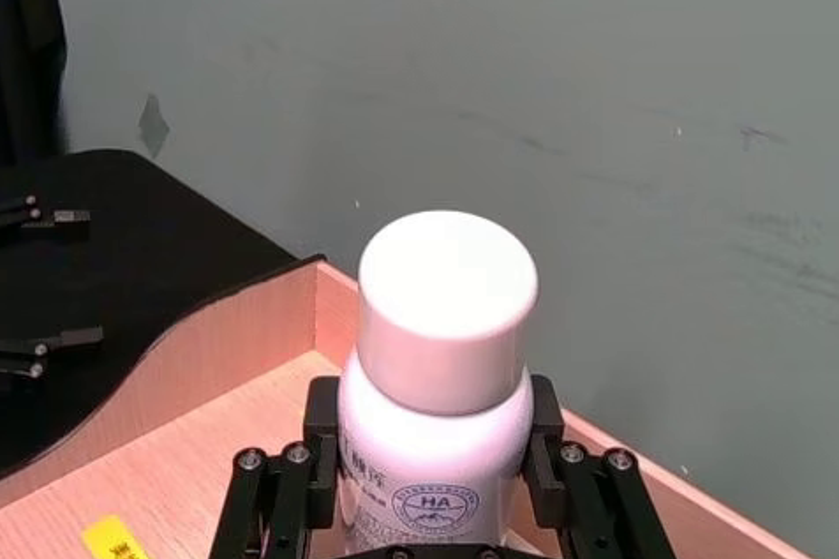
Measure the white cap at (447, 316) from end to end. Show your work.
Real span ≈ 3.8 cm
Opposite edges: (445, 413), (450, 212)
Span in pixels = √((450 - 445)² + (413 - 212)²) = 201 px
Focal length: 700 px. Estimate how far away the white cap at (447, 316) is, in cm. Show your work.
Distance = focal length · real span / span in pixels = 700 · 3.8 / 201 = 13.2 cm
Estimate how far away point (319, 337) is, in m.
0.373
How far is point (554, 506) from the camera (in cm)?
13.5
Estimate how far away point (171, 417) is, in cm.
32.1
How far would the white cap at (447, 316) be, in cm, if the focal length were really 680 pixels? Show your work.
Distance = focal length · real span / span in pixels = 680 · 3.8 / 201 = 12.9 cm
